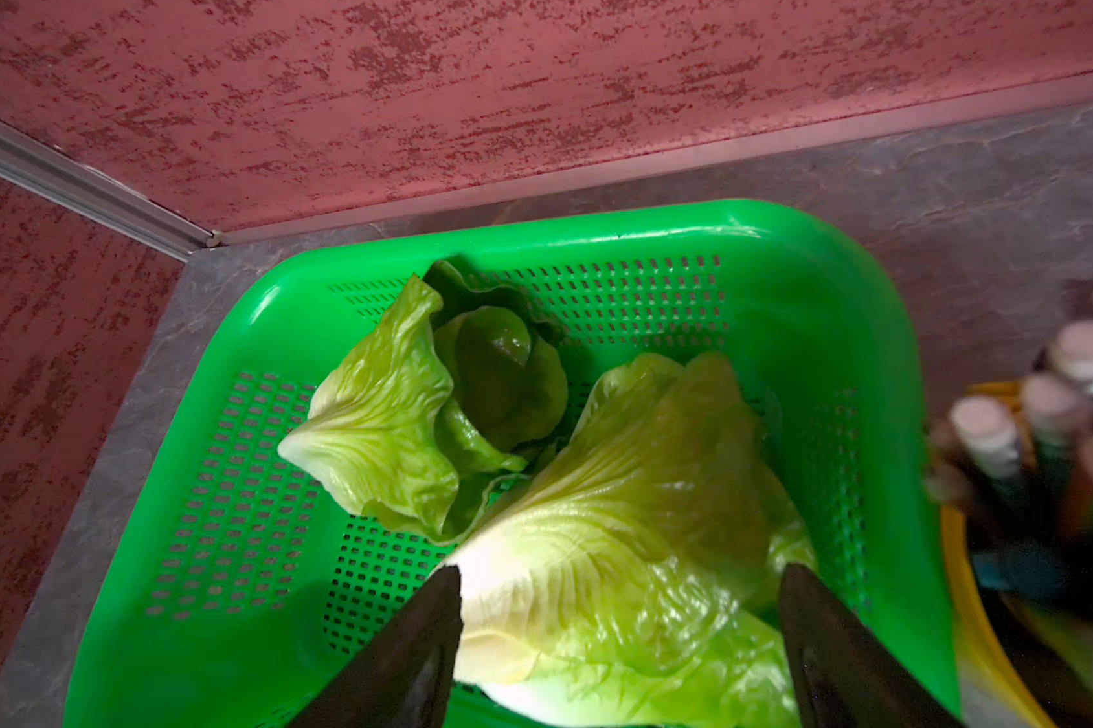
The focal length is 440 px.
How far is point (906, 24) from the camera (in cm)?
24.9
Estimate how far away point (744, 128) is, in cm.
32.6
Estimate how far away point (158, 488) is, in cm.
24.2
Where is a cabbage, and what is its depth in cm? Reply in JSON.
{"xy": [622, 572], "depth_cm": 15.0}
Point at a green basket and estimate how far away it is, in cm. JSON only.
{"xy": [255, 583], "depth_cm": 27.3}
